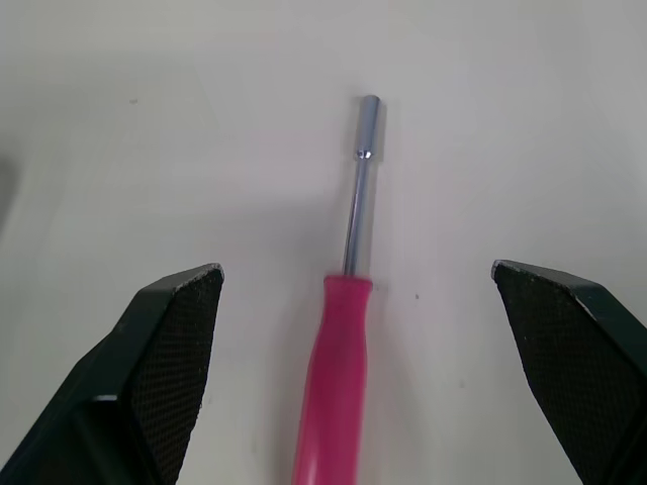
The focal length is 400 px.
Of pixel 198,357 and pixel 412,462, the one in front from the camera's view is pixel 198,357.
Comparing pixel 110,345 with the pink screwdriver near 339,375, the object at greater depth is the pink screwdriver near 339,375.
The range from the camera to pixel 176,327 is 7.1 cm.
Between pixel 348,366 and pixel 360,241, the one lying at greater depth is pixel 360,241.
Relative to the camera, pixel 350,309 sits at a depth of 13.8 cm.
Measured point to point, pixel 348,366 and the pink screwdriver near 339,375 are 0.4 cm apart.
